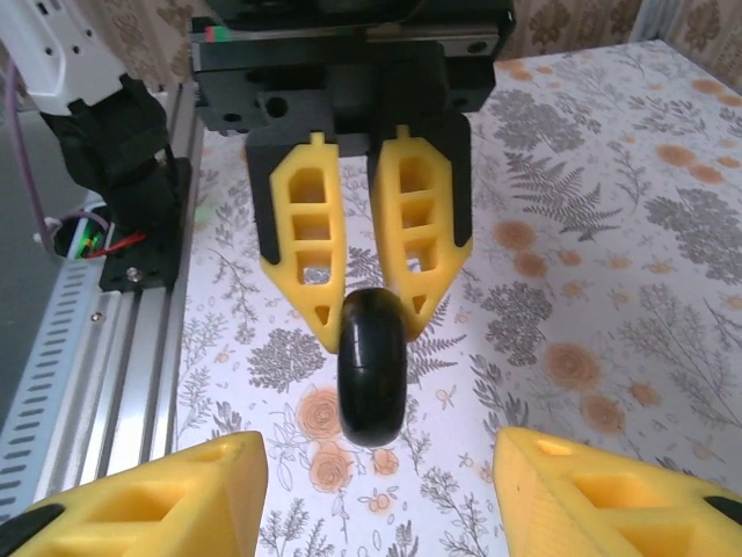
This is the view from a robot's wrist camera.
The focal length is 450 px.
Expressed in the hand's own frame, the displacement to the black round disc is 0.1 centimetres left, 0.1 centimetres up and 3.5 centimetres forward.
